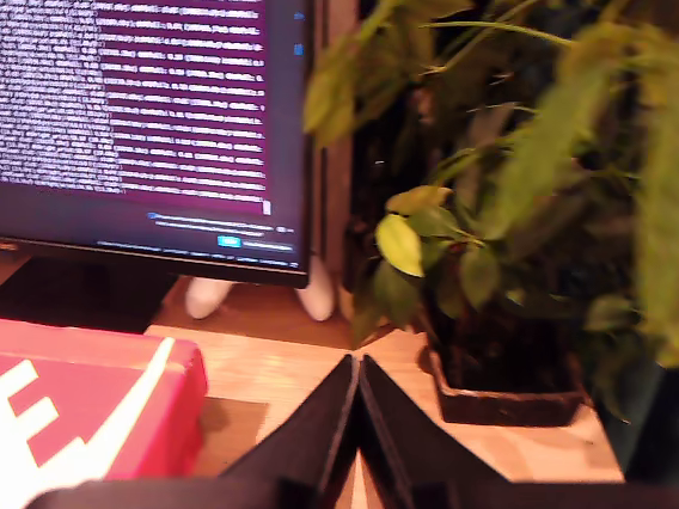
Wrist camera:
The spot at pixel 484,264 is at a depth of 0.388 m.
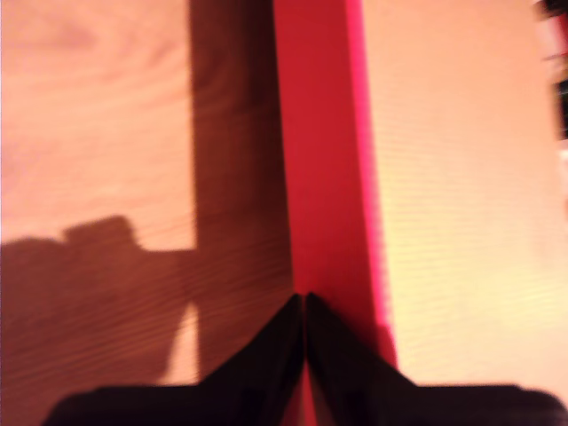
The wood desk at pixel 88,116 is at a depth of 0.168 m.
